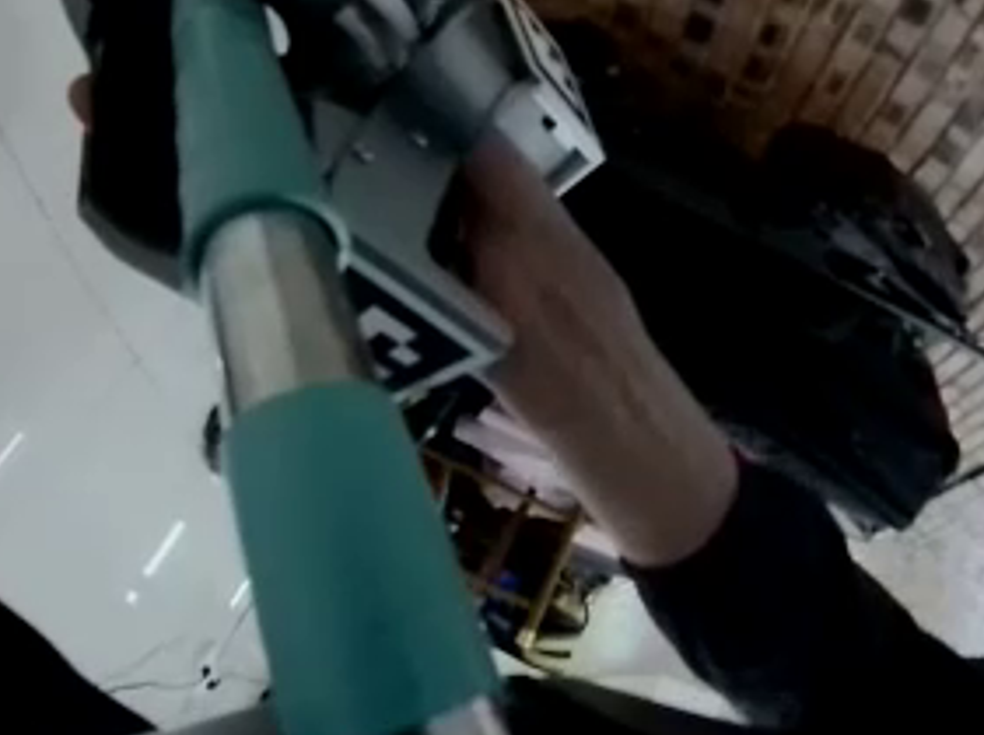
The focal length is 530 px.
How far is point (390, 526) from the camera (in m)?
0.09
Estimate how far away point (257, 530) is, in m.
0.09
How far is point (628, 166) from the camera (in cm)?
56.0
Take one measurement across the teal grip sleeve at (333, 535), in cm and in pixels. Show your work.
Actual size ≈ 6.0 cm
Opposite edges: (287, 397), (398, 729)
Size in pixels = sqrt((398 - 287)^2 + (729 - 397)^2) = 350 px
